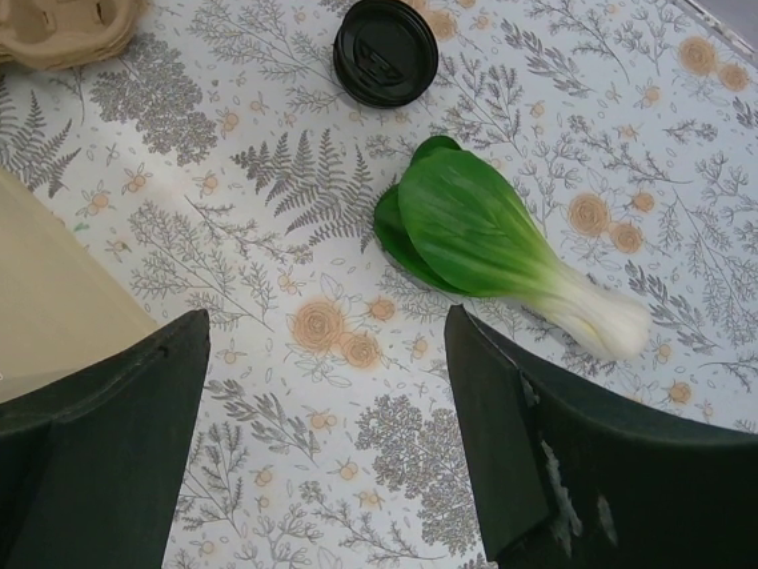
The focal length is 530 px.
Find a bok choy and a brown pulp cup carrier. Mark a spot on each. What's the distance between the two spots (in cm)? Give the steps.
Bok choy: at (454, 223), depth ≈ 39.4 cm
Brown pulp cup carrier: at (45, 1), depth ≈ 43.9 cm
Offset in the image plane ≈ 38.6 cm
Depth offset = 43.9 − 39.4 = 4.5 cm
Straight-line distance = √(offset in the image plane² + depth offset²) = √(38.6² + 4.5²) = 38.9 cm
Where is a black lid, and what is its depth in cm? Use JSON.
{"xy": [386, 48], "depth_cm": 45.5}
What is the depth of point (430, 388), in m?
0.442
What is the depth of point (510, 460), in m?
0.097
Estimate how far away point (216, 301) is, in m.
0.438
